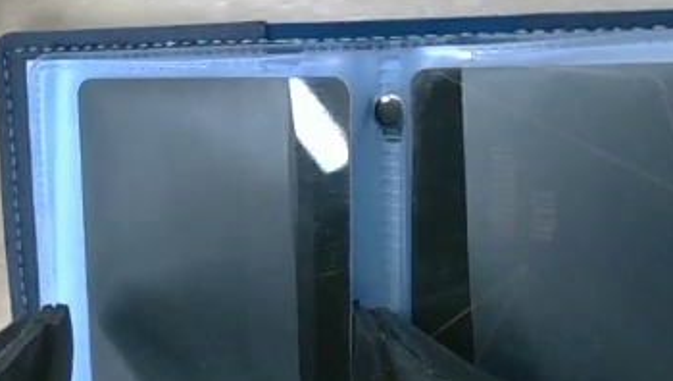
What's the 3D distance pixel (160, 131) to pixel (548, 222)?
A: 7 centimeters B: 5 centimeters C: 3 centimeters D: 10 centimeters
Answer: A
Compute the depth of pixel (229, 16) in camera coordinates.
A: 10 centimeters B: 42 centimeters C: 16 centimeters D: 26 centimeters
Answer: C
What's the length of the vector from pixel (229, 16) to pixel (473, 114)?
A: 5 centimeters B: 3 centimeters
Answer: A
